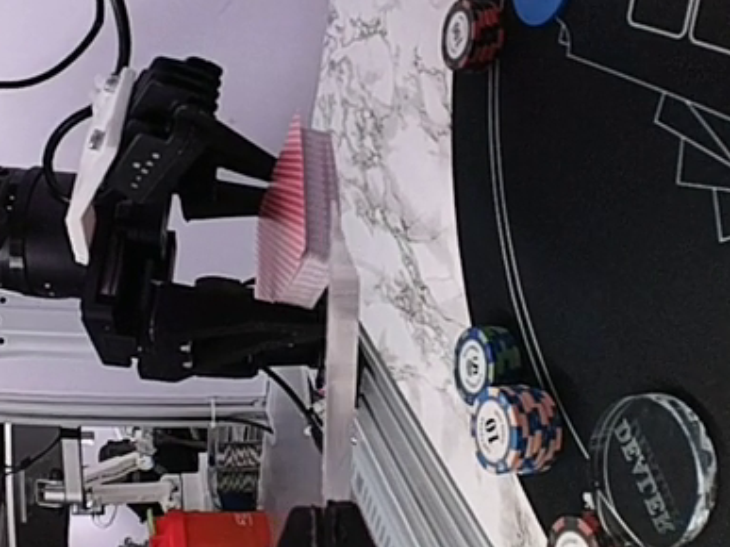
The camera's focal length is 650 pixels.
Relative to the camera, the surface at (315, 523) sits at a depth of 8.8 cm.
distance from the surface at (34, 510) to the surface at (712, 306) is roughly 104.1 cm
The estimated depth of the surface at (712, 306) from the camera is 19.9 cm.
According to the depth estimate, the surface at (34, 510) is 92.1 cm from the camera.
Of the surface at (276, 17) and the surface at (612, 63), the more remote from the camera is the surface at (276, 17).
